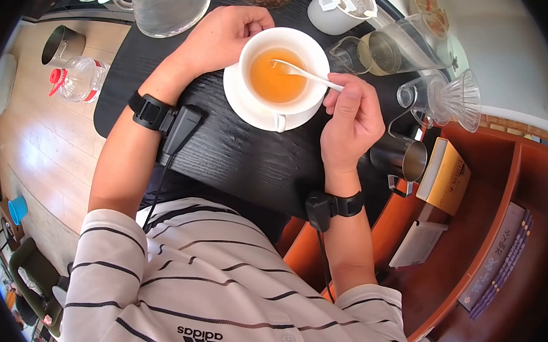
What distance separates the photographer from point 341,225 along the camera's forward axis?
303 mm

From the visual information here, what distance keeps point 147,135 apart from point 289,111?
0.17m

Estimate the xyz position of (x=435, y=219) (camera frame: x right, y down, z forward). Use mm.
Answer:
(565, 167, 501)

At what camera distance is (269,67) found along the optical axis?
22.3cm

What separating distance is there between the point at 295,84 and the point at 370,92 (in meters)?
0.10

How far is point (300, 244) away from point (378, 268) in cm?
39.8

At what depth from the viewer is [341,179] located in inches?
10.11

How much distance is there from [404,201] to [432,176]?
136mm

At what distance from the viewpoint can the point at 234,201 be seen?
426 millimetres

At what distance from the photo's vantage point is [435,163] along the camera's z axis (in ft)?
1.26

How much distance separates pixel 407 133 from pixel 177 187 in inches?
19.89

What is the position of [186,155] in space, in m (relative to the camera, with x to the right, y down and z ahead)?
(-0.130, -0.024, 0.270)

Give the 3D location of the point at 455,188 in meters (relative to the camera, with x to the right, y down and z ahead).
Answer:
(0.572, 0.052, 0.419)

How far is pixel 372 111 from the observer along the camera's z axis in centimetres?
18.1

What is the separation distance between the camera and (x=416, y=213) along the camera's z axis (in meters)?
0.53

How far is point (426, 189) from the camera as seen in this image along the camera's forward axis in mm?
394

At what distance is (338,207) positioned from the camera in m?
0.28
